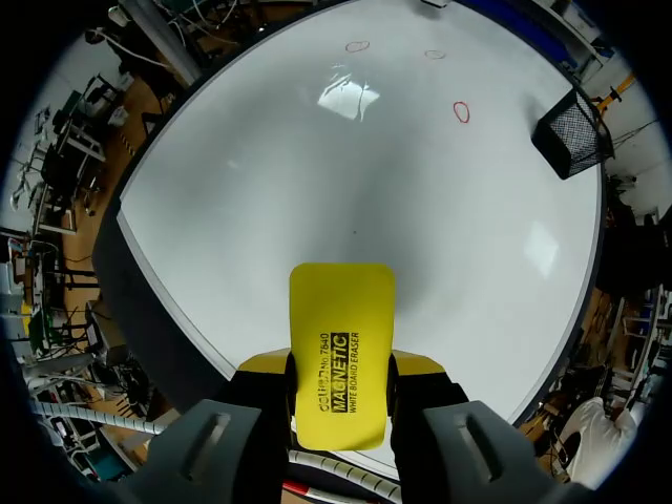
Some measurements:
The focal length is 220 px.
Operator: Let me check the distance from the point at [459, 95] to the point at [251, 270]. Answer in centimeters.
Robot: 28.8 centimeters
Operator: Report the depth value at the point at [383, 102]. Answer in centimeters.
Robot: 17.9 centimeters
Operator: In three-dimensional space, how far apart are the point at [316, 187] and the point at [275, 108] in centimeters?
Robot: 10.8 centimeters
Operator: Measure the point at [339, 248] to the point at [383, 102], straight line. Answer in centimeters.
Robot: 15.4 centimeters
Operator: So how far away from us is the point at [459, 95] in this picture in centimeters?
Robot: 17.7 centimeters
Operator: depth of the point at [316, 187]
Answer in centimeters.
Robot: 17.5 centimeters
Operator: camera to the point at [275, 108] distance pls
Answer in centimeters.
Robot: 18.5 centimeters
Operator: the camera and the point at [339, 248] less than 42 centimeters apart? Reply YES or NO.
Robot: YES
